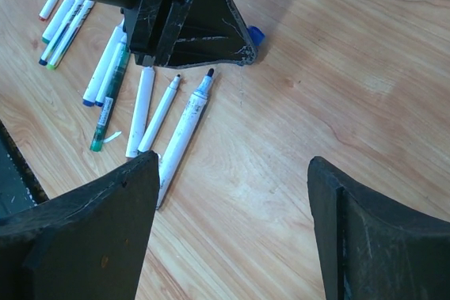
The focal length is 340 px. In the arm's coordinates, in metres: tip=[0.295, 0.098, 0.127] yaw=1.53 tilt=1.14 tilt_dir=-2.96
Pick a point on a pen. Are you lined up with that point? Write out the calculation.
Pen: at (192, 112)
Going straight down, the gripper lands at: (307, 173)
Gap right in the image ≈ -0.099 m
Gap up in the image ≈ 0.055 m
Image right, in the arm's axes = (cos(yaw), sin(yaw)) = (cos(1.53), sin(1.53)) = (0.041, 0.999)
Image up, in the arm's axes = (-sin(yaw), cos(yaw)) = (-0.999, 0.041)
Move = gap right * image right + gap up * image up = -0.099 * (0.041, 0.999) + 0.055 * (-0.999, 0.041) = (-0.059, -0.097) m
Goal = tip + move = (0.295, 0.098) + (-0.059, -0.097) = (0.236, 0.001) m
Distance to move = sqrt((-0.059)^2 + (-0.097)^2) = 0.114 m
Lined up (within 0.02 m)? 0.114 >= 0.02, so no
